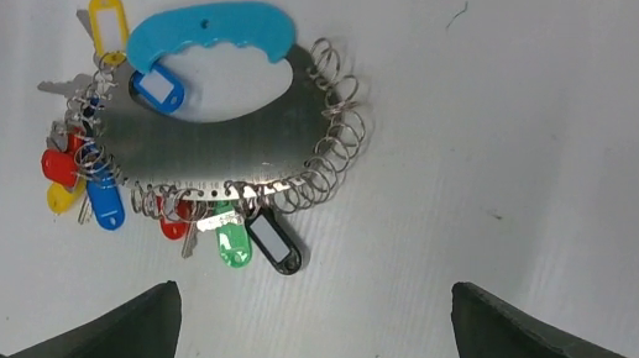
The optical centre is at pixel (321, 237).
Estimate the camera-relative 3D coordinates of the yellow key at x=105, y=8. Units: cm. Axes: x right, y down, z forward. [-14.8, -15.8, 32.8]
